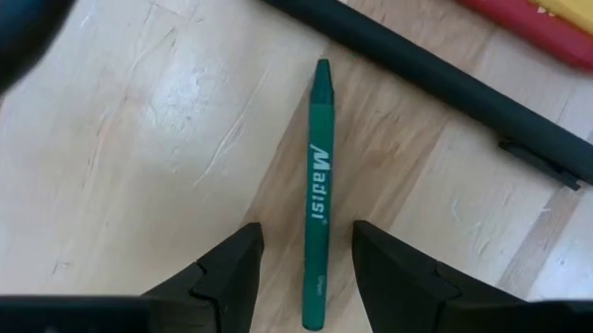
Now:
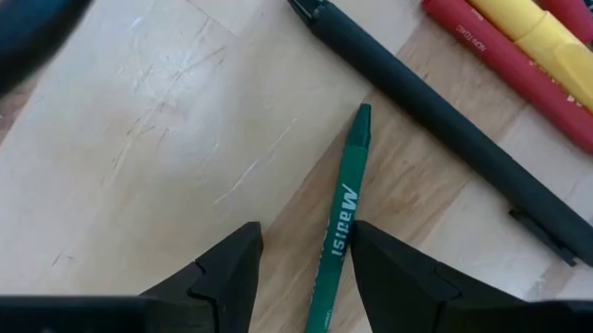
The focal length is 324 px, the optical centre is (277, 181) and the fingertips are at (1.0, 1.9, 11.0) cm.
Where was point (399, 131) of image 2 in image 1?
[366, 80]
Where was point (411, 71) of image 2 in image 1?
[366, 16]
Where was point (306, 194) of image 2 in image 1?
[282, 162]
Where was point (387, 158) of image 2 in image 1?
[359, 110]
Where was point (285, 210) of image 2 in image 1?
[263, 183]
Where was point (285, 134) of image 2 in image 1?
[249, 105]
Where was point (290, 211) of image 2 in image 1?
[268, 183]
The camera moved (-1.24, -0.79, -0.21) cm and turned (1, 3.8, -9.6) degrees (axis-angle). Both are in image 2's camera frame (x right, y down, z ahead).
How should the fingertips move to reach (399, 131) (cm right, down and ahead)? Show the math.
Same point in image 1: (366, 80)
Lens distortion: small
With the camera's turn undone = (366, 80) rotated by (-1, -3.8, 9.6) degrees = (358, 102)
Shift in x = 358 − 399 = -41 px
Pixels from centre = 358 − 277 = 81 px
Depth = (focal length × move right − pixels from centre × move ahead) ÷ shift = (324 × (-1.24) − 81 × (-0.21)) ÷ (-41) = (-401.76 − (-17.01)) ÷ (-41) = -384.75 ÷ (-41) = 9.4 cm
Right of the camera = (x − centre x) × depth ÷ focal length = (399 − 277) × 9.4 ÷ 324 = 3.5 cm
Down from the camera = (y − centre y) × depth ÷ focal length = (131 − 181) × 9.4 ÷ 324 = -1.5 cm
Offset = (right, down, depth) − fingertips = (3.5, -1.5, 9.4) − (1.0, 1.9, 11.0) = (2.5, -3.4, -1.6) cm
Is that point where the fingertips would close? no
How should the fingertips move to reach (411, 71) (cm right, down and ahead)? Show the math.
Same point in image 1: (366, 16)
Lens distortion: small
With the camera's turn undone = (366, 16) rotated by (-1, -3.8, 9.6) degrees = (368, 41)
Shift in x = 368 − 411 = -43 px
Pixels from centre = 368 − 277 = 91 px
Depth = (focal length × move right − pixels from centre × move ahead) ÷ shift = (324 × (-1.24) − 91 × (-0.21)) ÷ (-43) = (-401.76 − (-19.11)) ÷ (-43) = -382.65 ÷ (-43) = 8.9 cm
Right of the camera = (x − centre x) × depth ÷ focal length = (411 − 277) × 8.9 ÷ 324 = 3.7 cm
Down from the camera = (y − centre y) × depth ÷ focal length = (71 − 181) × 8.9 ÷ 324 = -3.0 cm
Offset = (right, down, depth) − fingertips = (3.7, -3.0, 8.9) − (1.0, 1.9, 11.0) = (2.7, -4.9, -2.1) cm
Is that point where the fingertips would close? no
